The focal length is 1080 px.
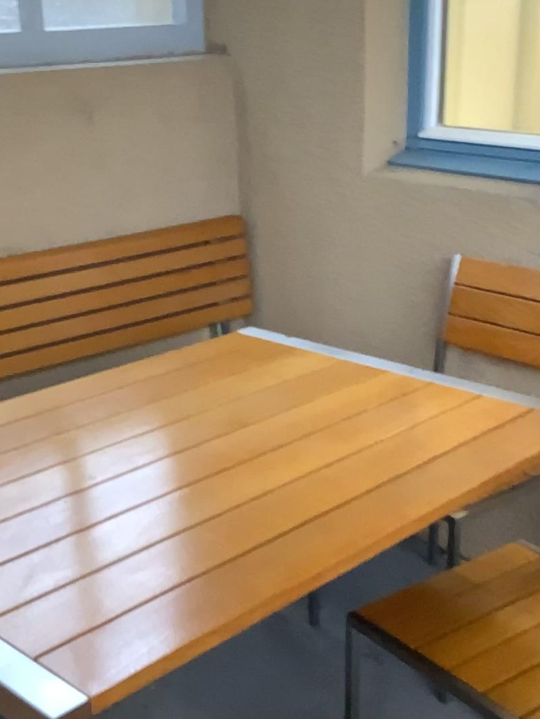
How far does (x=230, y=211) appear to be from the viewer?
335 centimetres

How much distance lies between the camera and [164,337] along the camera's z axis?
10.6ft

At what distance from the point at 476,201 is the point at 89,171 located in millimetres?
1069

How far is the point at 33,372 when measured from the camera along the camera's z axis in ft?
9.61

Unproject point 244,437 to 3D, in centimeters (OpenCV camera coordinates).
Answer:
(-4, 14, 186)

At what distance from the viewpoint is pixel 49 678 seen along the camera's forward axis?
118 centimetres

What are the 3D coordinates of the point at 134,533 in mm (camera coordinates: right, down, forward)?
(-195, 249, 1530)

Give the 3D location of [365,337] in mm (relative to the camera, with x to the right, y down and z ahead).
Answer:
(269, -62, 3044)

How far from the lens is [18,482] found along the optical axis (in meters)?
1.69

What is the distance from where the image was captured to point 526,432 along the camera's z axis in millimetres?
1846

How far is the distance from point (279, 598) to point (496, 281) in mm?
1389

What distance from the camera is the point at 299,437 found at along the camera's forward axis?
6.07 ft

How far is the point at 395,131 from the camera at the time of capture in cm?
288

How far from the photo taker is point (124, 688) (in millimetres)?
1189

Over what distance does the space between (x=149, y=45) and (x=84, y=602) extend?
2.20m

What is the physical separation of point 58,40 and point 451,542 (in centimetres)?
179
